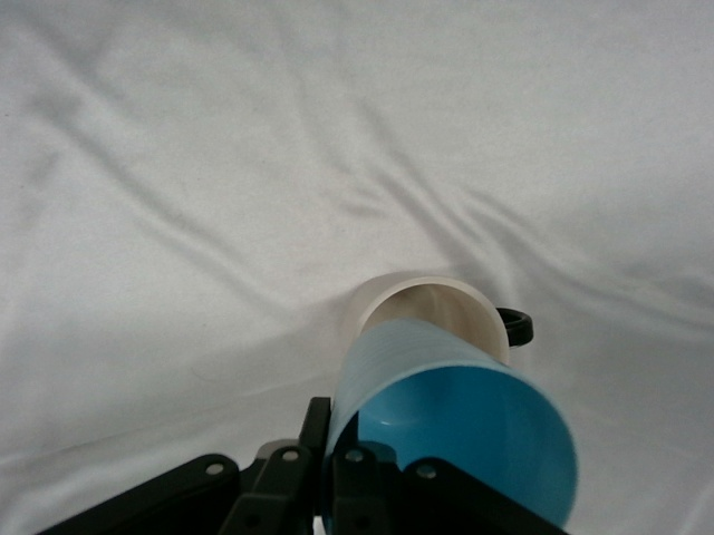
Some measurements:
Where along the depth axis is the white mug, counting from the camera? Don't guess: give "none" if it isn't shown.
0.321 m

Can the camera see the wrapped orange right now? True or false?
False

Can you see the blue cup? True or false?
True

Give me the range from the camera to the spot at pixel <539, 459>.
0.145 m

